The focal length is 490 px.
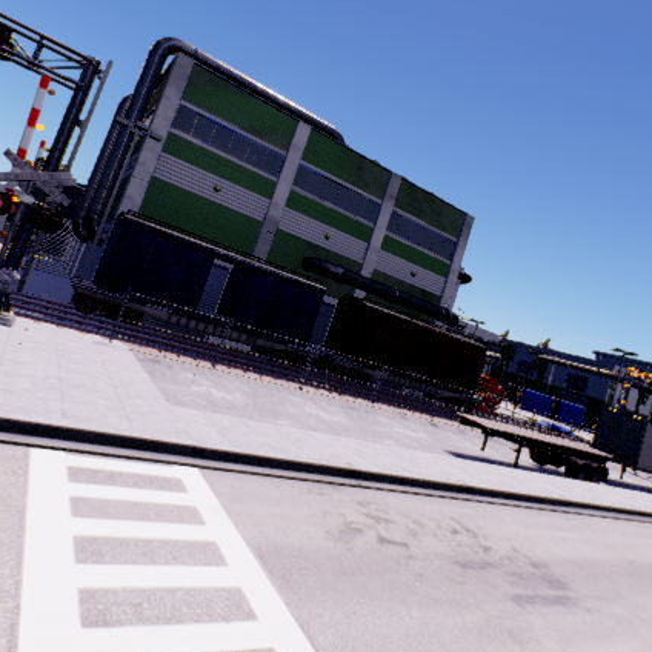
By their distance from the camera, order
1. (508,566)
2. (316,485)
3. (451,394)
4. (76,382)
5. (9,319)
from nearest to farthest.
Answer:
1. (508,566)
2. (316,485)
3. (76,382)
4. (9,319)
5. (451,394)

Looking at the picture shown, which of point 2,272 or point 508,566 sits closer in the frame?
point 508,566

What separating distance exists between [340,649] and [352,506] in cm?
467

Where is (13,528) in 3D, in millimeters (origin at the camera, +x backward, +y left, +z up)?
(-6233, 3659, -2315)

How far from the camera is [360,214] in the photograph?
112 feet

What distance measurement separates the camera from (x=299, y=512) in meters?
9.41

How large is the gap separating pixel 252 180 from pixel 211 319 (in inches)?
395

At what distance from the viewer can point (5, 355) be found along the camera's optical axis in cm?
1235

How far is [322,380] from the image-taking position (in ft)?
87.8

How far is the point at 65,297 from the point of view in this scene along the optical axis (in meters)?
28.1

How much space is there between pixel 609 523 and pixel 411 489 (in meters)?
8.54

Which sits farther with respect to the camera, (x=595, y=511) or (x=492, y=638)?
(x=595, y=511)

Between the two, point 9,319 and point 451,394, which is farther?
point 451,394

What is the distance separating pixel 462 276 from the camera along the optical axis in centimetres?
5910

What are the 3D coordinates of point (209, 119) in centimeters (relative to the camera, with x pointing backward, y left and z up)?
(-2793, 682, 1228)

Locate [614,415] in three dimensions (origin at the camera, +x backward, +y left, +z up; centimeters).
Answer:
(-2870, -1668, -502)

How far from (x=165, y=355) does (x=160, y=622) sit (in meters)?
15.0

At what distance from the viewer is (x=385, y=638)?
6455mm

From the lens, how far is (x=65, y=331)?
18020mm

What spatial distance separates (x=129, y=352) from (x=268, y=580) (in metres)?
12.9

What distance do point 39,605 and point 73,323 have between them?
1697 centimetres

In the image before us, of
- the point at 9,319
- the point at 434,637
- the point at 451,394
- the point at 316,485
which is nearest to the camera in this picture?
the point at 434,637

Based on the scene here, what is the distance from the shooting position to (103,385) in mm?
12606
